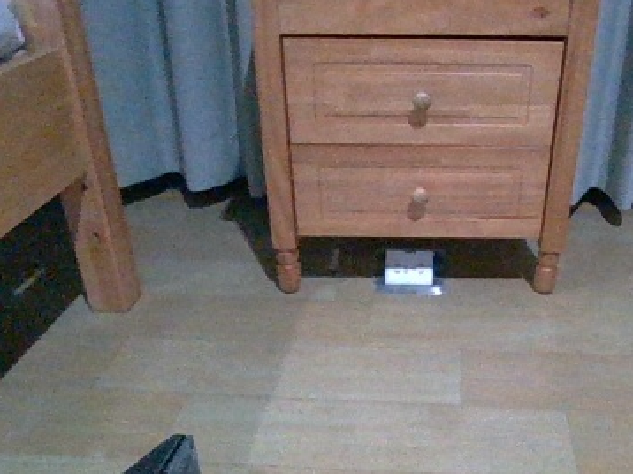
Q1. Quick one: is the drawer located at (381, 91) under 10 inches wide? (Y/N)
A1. Y

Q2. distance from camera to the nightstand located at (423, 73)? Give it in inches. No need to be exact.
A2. About 38 inches

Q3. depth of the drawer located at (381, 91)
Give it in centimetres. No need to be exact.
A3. About 97 centimetres

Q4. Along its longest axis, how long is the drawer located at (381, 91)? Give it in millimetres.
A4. About 371 millimetres

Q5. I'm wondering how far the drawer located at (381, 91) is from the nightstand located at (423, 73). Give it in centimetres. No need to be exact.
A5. About 6 centimetres

